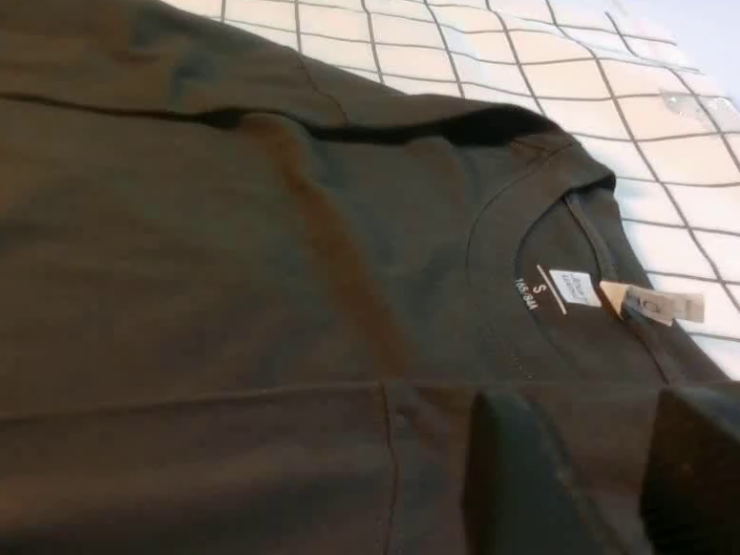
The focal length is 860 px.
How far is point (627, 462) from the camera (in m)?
0.297
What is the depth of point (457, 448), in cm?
29.3
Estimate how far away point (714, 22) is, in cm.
67.8
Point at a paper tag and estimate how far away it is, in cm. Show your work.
Pixel: (659, 305)
Endpoints: (607, 299), (703, 313)
Apparent size = sqrt((703 - 607)**2 + (313 - 299)**2) = 97 px
Real size ~ 4.0 cm
Distance from the camera = focal length * real size / apparent size = 860 * 4.0 / 97 = 35.5 cm
